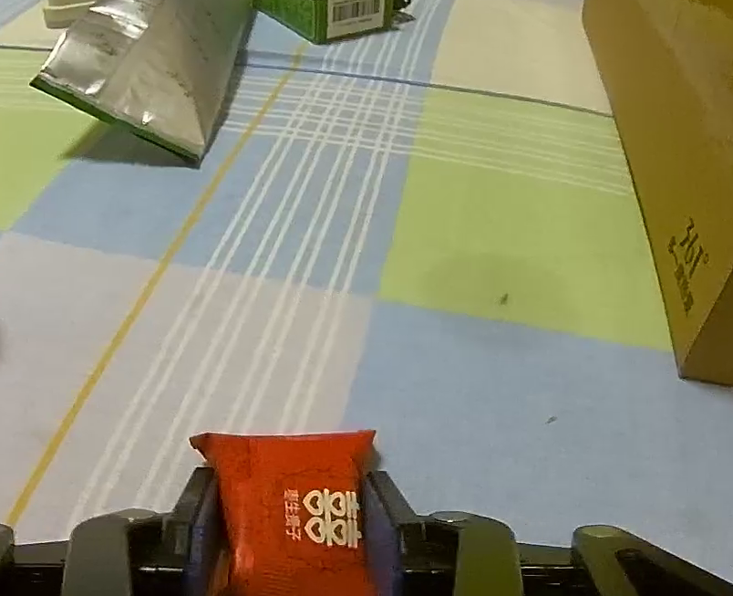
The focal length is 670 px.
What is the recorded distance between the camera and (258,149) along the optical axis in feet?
0.966

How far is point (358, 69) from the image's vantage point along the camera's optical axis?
0.361m

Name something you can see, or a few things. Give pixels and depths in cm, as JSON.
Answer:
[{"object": "red candy packet", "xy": [293, 533], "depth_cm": 12.8}]

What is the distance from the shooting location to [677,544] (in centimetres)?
16.9

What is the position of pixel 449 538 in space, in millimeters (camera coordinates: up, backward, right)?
(-37, -101, 13)

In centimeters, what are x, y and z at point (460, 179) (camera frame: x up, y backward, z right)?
(5.1, -29.0, 4.1)

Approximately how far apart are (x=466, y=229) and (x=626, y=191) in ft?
0.300

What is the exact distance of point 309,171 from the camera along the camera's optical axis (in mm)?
284

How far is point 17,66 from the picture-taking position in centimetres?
35.4

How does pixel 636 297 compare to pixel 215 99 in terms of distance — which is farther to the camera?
pixel 215 99

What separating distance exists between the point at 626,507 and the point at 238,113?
244mm

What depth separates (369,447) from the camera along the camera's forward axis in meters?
0.155

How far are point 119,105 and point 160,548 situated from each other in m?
0.221

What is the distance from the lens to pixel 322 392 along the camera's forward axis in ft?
0.655

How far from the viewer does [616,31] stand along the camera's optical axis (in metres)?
0.346

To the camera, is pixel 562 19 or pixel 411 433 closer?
pixel 411 433

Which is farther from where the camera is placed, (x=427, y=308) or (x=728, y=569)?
(x=427, y=308)

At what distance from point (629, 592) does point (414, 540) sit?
4.0 centimetres
